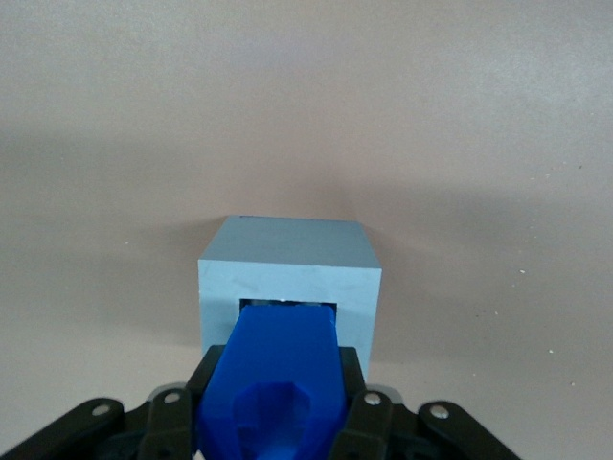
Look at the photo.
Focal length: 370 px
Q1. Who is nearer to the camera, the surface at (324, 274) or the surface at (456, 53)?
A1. The surface at (324, 274).

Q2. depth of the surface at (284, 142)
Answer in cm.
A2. Roughly 23.7 cm from the viewpoint.

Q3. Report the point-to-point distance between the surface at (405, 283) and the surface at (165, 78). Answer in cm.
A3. My estimate is 21.1 cm.

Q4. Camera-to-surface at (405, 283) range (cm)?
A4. I'd say 27.1 cm.

